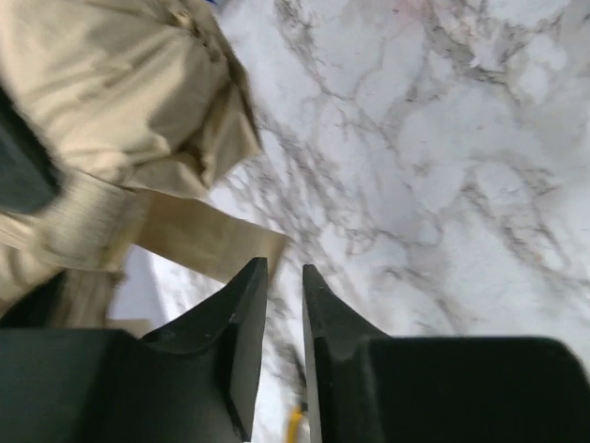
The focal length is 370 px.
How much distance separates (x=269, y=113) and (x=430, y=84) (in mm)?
190

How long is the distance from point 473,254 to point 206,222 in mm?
209

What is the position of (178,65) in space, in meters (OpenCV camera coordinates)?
(-0.034, -0.046, 0.108)

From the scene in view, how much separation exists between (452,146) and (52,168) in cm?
26.1

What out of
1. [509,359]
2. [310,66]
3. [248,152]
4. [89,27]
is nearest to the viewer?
[509,359]

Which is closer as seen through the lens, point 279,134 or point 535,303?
point 535,303

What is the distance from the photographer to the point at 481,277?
277 mm

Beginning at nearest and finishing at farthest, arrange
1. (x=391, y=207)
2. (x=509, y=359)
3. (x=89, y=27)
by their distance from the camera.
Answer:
(x=509, y=359)
(x=89, y=27)
(x=391, y=207)

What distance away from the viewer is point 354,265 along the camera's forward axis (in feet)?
1.182

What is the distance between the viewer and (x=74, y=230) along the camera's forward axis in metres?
0.113

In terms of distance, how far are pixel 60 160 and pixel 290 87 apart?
0.312m

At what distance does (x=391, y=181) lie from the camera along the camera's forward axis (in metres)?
0.322

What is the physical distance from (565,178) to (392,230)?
133mm

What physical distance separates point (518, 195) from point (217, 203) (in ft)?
1.225

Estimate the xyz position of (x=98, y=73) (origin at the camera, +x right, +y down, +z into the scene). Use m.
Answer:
(-0.056, -0.042, 0.105)

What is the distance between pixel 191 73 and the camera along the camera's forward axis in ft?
0.360

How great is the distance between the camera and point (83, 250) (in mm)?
115

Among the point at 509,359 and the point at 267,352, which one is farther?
the point at 267,352

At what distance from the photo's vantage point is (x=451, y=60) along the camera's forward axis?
0.898 feet

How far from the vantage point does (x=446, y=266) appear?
0.969 feet

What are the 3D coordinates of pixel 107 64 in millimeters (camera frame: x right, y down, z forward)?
(-53, -45, 105)

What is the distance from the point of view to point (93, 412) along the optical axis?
30mm

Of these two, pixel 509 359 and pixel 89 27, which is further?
pixel 89 27
